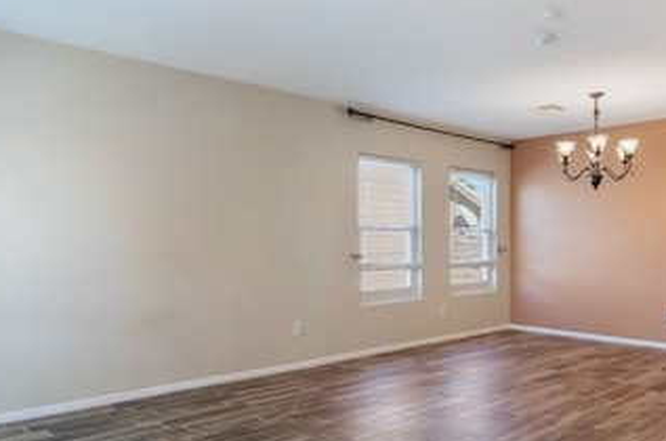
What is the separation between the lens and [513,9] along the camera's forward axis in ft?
10.5

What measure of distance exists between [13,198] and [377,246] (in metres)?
3.21

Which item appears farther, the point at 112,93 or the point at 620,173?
the point at 620,173

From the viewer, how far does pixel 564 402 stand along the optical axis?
12.5 feet

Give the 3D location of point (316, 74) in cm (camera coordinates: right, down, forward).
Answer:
(-10, -115, 467)

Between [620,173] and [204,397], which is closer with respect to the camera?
[204,397]

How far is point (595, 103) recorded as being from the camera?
16.8 ft

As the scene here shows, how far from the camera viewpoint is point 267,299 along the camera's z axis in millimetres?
5032

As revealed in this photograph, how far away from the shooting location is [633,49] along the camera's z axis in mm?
3682

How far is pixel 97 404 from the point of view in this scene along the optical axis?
4181mm

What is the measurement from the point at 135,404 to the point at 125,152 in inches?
71.3

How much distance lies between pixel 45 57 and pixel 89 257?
4.41ft

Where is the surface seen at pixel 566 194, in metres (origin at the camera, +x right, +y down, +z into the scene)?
(2.87, -0.32, 6.64)

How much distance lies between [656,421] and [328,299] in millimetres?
3029

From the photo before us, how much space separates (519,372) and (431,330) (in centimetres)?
169

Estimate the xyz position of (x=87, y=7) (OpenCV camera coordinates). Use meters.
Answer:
(-1.35, -1.19, 3.54)

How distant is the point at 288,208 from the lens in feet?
17.1

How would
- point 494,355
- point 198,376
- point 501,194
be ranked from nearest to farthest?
point 198,376 → point 494,355 → point 501,194

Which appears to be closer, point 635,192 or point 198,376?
point 198,376

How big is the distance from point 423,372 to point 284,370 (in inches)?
48.5

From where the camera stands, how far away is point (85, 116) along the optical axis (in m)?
4.25

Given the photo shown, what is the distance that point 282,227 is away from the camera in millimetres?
5163

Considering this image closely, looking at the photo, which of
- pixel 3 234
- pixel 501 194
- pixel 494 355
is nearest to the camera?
pixel 3 234
